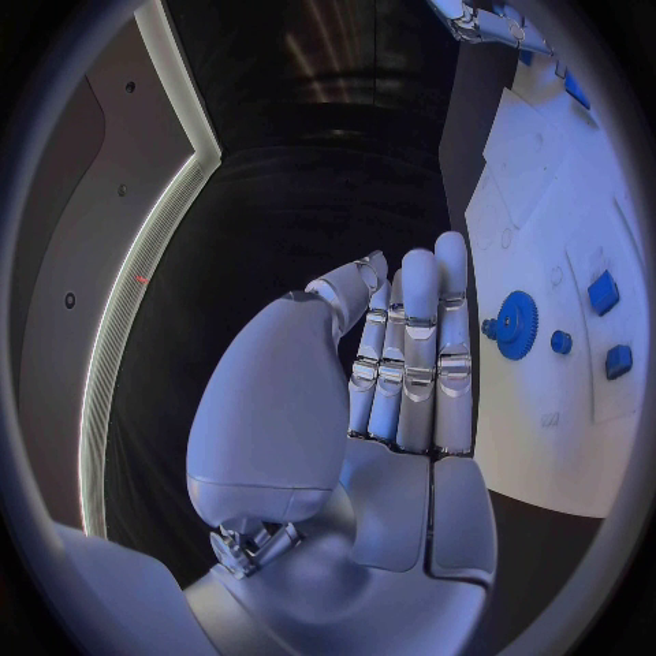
From the viewpoint of this photo, the surface at 228,317 is 79.7 cm away.
The surface at 347,120 sits 91.3 cm from the camera.
Out of the surface at 293,178 and the surface at 193,208, closest to the camera is the surface at 293,178.
